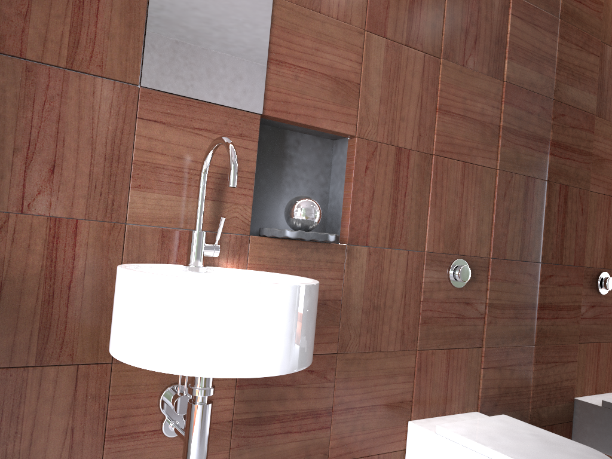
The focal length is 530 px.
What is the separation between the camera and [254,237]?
4.55 feet

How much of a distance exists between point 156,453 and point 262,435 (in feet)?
0.93

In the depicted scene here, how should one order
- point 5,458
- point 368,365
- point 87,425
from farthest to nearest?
1. point 368,365
2. point 87,425
3. point 5,458

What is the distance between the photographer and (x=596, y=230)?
6.14ft

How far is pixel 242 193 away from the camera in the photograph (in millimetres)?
1365

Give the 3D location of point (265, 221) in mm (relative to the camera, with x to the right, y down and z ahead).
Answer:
(-118, -23, 1533)

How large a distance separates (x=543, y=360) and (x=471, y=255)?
1.77 ft

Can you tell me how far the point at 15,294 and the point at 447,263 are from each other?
1267 mm

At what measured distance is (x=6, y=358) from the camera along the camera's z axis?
1089 mm

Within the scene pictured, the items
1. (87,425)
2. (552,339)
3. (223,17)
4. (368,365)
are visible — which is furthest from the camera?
(552,339)

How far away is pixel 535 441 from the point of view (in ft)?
5.01

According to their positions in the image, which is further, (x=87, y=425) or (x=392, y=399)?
(x=392, y=399)

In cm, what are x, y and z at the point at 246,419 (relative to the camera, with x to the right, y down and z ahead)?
(-16, 50, 139)

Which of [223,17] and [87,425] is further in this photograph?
[223,17]

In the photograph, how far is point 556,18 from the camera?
205 cm

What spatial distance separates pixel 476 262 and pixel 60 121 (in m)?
1.37

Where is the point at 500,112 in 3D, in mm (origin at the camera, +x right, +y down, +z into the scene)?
(696, -420, 1897)

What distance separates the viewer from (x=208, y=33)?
4.27 feet

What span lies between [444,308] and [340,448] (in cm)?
56

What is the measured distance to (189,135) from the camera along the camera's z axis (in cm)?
129

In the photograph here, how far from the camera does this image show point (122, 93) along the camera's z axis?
120cm

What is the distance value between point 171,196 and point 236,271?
24 centimetres

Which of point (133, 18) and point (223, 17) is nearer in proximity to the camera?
point (133, 18)
